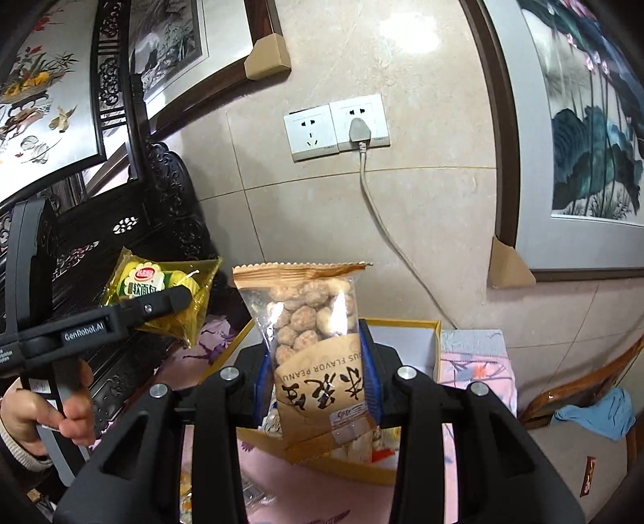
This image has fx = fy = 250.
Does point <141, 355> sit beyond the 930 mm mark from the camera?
no
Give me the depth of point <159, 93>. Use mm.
Looks like 404 mm.
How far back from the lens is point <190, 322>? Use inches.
It's roughly 6.4 in from the lens.
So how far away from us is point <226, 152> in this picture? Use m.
0.450 m.
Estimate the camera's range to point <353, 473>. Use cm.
Somewhere near 21.1 cm.
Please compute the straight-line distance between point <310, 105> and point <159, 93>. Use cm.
Roughly 41.3 cm in a straight line.
